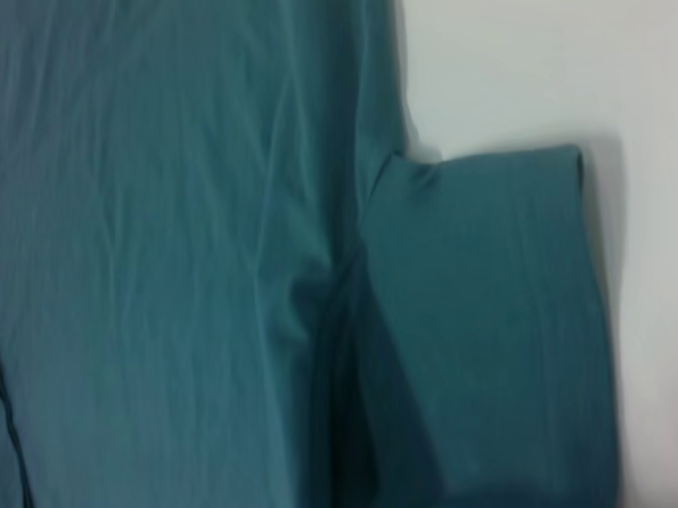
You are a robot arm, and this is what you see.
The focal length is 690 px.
[INFO] more distant of the sleeve at (x=493, y=332) / the point at (x=176, y=226): the point at (x=176, y=226)
[INFO] more distant of the point at (x=431, y=433) / the point at (x=646, y=240): the point at (x=431, y=433)
[INFO] more distant of the point at (x=284, y=411) / the point at (x=639, y=7): the point at (x=284, y=411)
[INFO] 3D dist the sleeve at (x=493, y=332) to the point at (x=639, y=7): 10.8 centimeters
[INFO] the point at (x=394, y=239) distance from viewpoint: 26.1 centimeters
[INFO] the point at (x=176, y=226)–the point at (x=394, y=239) distance: 16.1 centimeters
[INFO] the point at (x=279, y=460) distance to camera: 25.4 centimeters
[INFO] Euclidean the point at (x=279, y=460)–the point at (x=646, y=240): 14.6 centimeters
